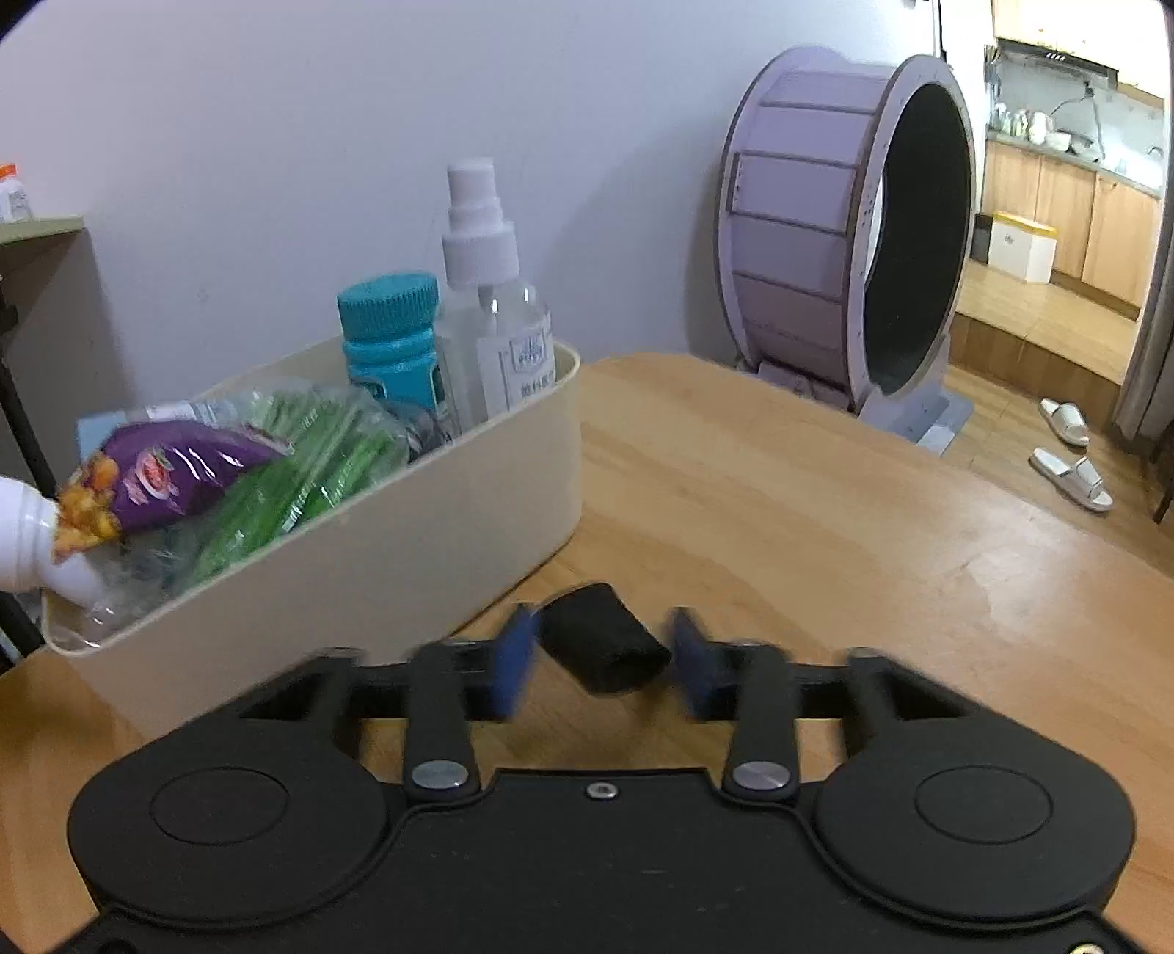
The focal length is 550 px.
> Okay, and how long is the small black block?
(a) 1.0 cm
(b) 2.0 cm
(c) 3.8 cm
c
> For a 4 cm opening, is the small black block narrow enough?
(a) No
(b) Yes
b
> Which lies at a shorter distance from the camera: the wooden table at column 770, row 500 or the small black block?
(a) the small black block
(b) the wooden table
a
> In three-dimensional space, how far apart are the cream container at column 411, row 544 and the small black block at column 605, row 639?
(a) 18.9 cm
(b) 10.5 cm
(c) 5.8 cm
c
